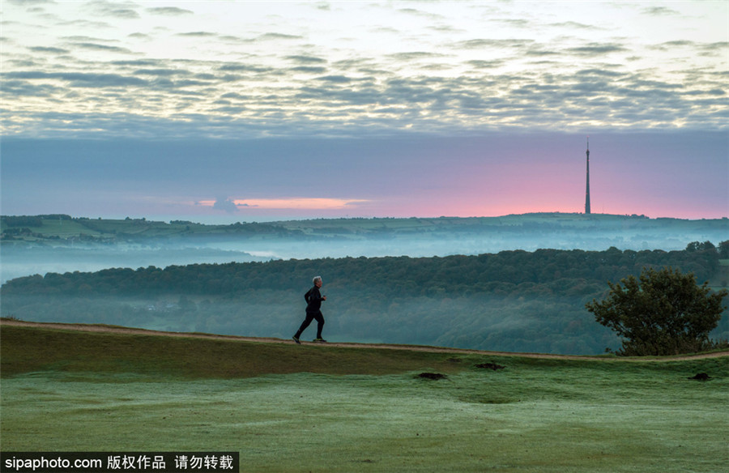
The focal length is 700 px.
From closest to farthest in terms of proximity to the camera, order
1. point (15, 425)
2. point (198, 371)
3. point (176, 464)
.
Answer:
point (176, 464), point (15, 425), point (198, 371)

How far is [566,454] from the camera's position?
1223 cm

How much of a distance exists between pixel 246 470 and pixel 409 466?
2.57 m

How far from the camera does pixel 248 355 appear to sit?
26.6 m

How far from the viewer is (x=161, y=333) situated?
29672 mm

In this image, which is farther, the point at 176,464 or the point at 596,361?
the point at 596,361

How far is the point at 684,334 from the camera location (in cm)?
4084

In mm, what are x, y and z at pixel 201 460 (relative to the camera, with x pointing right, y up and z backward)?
(-2591, -3555, -11102)

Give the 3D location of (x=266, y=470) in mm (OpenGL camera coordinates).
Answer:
(-1483, -3562, -10625)

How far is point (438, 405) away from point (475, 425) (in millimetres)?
3629

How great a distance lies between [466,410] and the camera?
18031 mm

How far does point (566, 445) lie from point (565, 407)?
636 cm

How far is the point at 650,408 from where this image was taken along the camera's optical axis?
18875mm

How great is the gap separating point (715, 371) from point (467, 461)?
63.7 feet

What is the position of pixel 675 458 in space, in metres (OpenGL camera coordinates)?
(5.37, -3.83, -12.05)

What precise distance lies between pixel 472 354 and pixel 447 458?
58.6 feet

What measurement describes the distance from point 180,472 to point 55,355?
16.7 m

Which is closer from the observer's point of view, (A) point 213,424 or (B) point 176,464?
(B) point 176,464

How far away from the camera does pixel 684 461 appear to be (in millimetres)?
11852

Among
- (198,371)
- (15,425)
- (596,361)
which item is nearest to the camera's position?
(15,425)

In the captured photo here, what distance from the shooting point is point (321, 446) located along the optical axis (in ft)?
41.3

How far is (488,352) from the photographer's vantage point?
99.1ft

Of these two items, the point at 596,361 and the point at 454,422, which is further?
the point at 596,361
